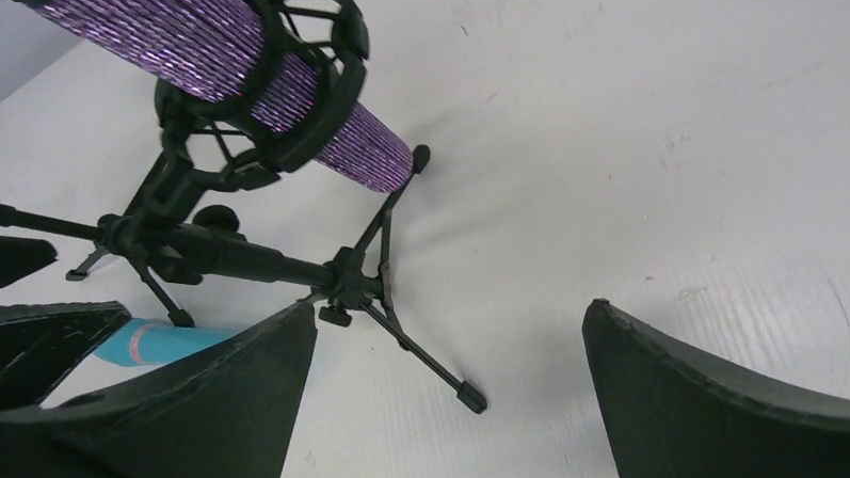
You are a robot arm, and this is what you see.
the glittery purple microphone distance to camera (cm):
14.4
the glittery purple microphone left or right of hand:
left
